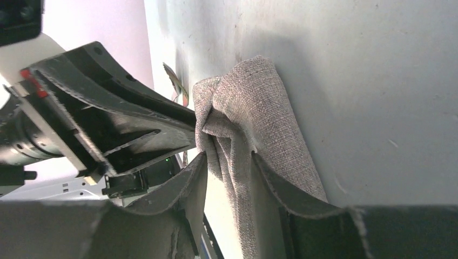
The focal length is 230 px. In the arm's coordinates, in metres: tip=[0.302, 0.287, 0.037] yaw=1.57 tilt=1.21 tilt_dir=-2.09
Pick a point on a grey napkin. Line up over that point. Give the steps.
Grey napkin: at (247, 122)
Where the gripper would land: (232, 155)
Error right in the image ~ 0.011 m
Error up in the image ~ 0.026 m
Image right, in the arm's axes = (cos(yaw), sin(yaw)) = (cos(1.57), sin(1.57)) = (0.001, 1.000)
Image up, in the arm's axes = (-sin(yaw), cos(yaw)) = (-1.000, 0.001)
Move = error right * image right + error up * image up = 0.011 * (0.001, 1.000) + 0.026 * (-1.000, 0.001) = (-0.026, 0.011) m
Goal = tip + move = (0.302, 0.287) + (-0.026, 0.011) = (0.276, 0.298) m
Distance to move = sqrt((-0.026)**2 + 0.011**2) = 0.028 m
Lined up before the move (within 0.02 m)? 0.028 >= 0.02, so no
